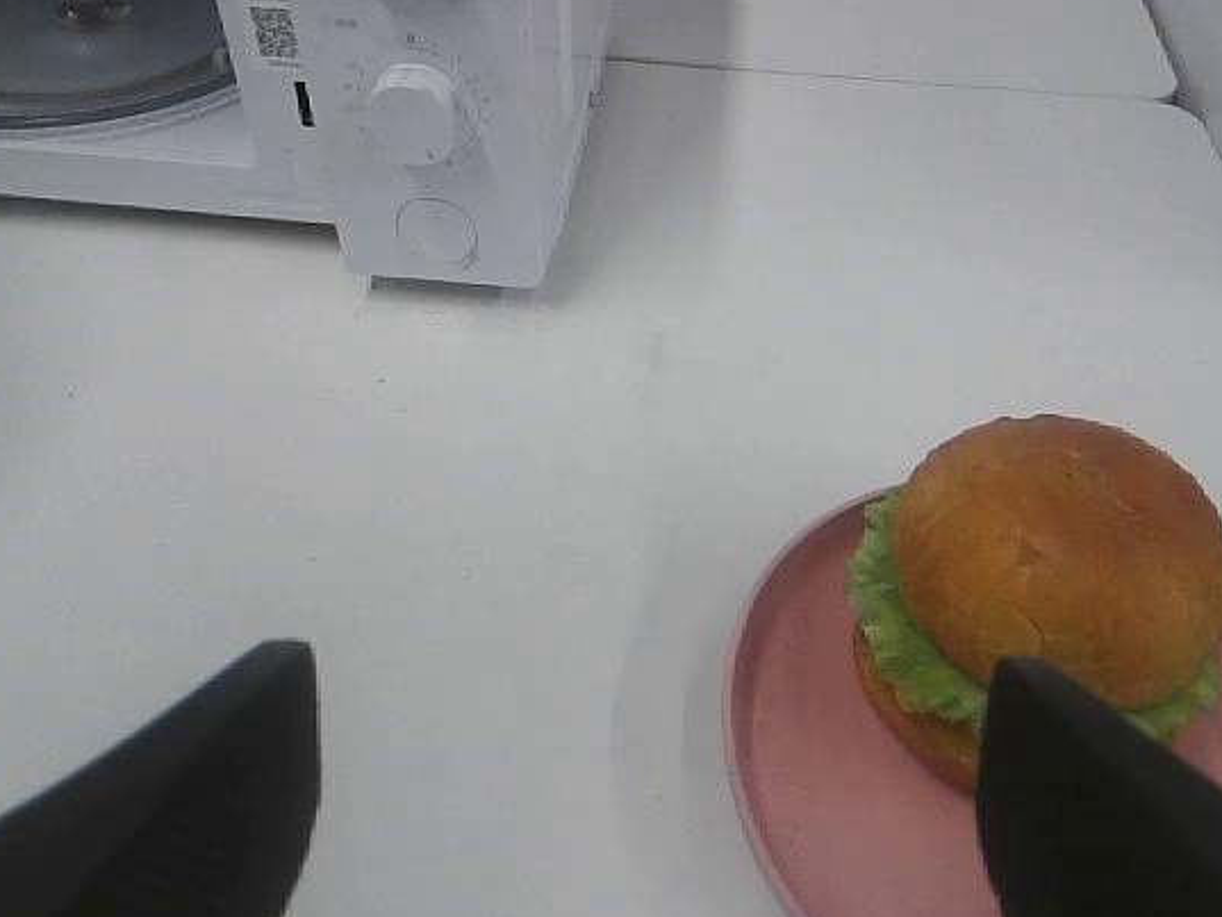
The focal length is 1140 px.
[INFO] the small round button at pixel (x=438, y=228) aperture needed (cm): 3.5
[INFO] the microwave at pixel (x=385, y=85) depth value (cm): 43.3
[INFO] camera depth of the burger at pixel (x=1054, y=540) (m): 0.313
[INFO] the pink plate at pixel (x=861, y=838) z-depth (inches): 13.9
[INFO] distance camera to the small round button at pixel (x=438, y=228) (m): 0.493
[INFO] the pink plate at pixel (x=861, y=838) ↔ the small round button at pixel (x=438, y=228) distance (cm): 30.0
